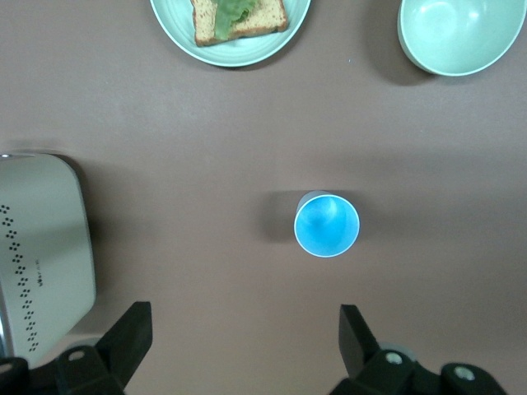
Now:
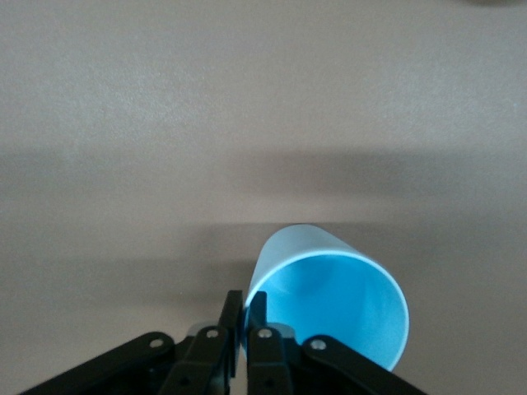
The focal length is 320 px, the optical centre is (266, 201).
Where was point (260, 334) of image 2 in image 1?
on the gripper
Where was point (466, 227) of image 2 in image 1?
[400, 190]
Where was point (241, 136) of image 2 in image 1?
[289, 146]
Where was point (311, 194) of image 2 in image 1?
[322, 174]
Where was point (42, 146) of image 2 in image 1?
[197, 152]
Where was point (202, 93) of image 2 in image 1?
[272, 127]
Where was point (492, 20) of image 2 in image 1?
[408, 91]
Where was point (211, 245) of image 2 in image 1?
[274, 199]
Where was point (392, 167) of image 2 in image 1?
[362, 161]
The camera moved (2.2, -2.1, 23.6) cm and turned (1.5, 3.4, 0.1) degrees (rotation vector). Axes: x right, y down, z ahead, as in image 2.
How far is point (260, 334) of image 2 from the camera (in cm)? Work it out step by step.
In image 1: it moves with the camera, so can't triangulate
Estimated depth ~ 11.9 cm
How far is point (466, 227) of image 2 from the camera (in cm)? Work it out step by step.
In image 1: (400, 190)
Lens distortion: small
With the camera's turn undone = (400, 190) rotated by (-1.5, -3.4, -0.1) degrees = (378, 198)
Disparity in x = 378 - 466 = -88 px
Pixels from centre = 378 - 266 = 112 px
Depth = (focal length * move right - pixels from centre * move ahead) / disparity = (320 * 2.2 - 112 * 23.6) / (-88) = (704 - 2643.2) / (-88) = -1939.2 / (-88) = 22.0 cm
